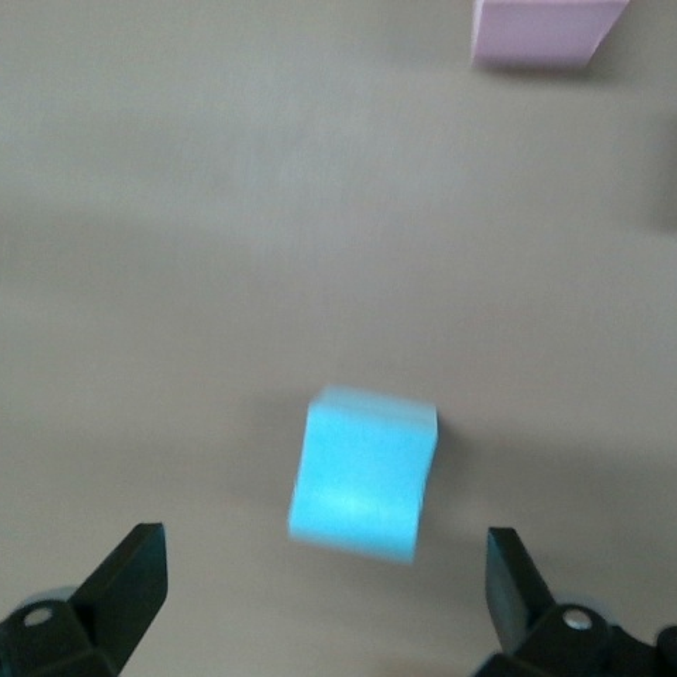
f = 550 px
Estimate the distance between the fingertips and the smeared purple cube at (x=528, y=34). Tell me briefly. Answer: 235 mm from the fingertips.
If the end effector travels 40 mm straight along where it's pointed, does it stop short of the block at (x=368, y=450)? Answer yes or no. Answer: Yes
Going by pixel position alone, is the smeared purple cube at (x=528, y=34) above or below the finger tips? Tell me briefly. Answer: In the frame, the smeared purple cube at (x=528, y=34) is above the finger tips.
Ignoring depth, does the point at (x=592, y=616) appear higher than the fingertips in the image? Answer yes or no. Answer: No.
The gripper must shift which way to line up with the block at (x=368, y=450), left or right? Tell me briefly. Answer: I'd say right.
